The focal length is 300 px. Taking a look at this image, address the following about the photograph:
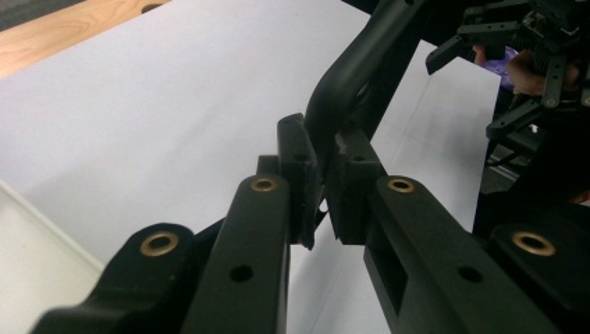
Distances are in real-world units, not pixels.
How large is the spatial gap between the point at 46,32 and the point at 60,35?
17 mm

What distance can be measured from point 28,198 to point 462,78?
0.587 m

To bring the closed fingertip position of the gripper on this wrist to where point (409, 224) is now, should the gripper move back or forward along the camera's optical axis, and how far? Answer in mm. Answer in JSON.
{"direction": "back", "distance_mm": 42}

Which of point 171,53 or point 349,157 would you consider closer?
point 349,157

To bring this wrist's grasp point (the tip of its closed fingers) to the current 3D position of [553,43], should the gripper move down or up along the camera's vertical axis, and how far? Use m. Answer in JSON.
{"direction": "up", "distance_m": 0.099}

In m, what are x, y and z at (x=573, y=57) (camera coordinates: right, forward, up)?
(0.231, 0.249, 0.091)

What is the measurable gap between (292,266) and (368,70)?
206mm

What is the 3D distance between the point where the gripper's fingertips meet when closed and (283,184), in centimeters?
2.9

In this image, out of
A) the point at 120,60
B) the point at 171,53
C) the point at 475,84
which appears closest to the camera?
the point at 120,60

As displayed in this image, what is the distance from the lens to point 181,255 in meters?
0.060

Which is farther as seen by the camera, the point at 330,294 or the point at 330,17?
the point at 330,17

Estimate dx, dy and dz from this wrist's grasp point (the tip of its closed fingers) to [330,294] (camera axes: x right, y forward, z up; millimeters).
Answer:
(25, 149, -113)

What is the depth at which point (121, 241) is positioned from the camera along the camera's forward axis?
0.245 metres

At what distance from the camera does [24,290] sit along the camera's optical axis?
212mm

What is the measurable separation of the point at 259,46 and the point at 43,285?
362 mm

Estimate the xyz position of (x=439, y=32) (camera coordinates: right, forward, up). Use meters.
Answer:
(0.313, 0.652, 0.293)

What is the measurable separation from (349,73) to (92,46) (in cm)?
39.5

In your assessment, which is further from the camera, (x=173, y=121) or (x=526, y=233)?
(x=173, y=121)

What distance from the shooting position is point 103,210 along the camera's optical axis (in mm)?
256

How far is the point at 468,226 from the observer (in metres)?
0.330

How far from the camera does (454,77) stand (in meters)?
0.497

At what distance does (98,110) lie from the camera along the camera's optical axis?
0.313 meters

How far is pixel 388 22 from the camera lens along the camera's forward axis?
3.75 inches

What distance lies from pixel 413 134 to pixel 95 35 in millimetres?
448

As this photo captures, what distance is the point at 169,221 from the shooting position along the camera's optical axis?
262 mm

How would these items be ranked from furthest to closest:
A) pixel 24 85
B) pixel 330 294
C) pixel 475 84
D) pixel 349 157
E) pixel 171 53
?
pixel 475 84, pixel 171 53, pixel 24 85, pixel 330 294, pixel 349 157

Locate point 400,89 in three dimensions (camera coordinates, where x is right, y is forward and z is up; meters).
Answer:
(0.155, 0.445, 0.114)
